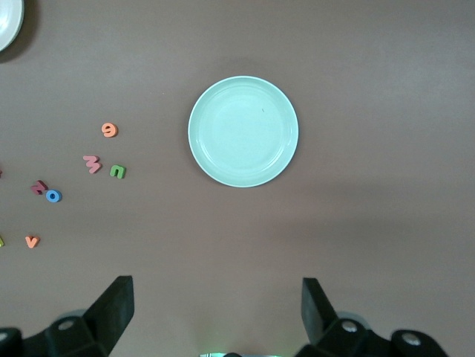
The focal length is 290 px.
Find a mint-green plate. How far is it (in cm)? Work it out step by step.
Position in the image: (243, 126)
Edges: (243, 76), (243, 187)
Size in pixels = 187 - 76 = 111 px
True size ~ 19.9 cm
Depth = focal length * true size / size in pixels = 290 * 19.9 / 111 = 52.0 cm
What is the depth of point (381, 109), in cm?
53.2
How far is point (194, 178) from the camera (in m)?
0.562
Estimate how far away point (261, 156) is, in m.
0.549
